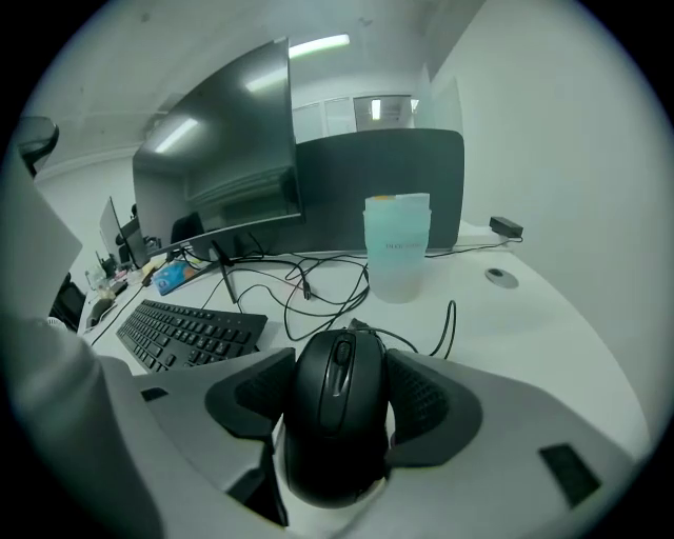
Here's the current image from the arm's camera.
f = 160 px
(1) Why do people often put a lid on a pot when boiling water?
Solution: To trap heat so it boils faster
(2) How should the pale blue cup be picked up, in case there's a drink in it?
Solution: Gently around its sides, kept upright
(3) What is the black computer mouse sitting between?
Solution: The mouse is between the two jaws of the gripper.
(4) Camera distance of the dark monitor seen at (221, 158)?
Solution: About 23.6 cm
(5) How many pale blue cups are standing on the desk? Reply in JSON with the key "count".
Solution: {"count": 1}
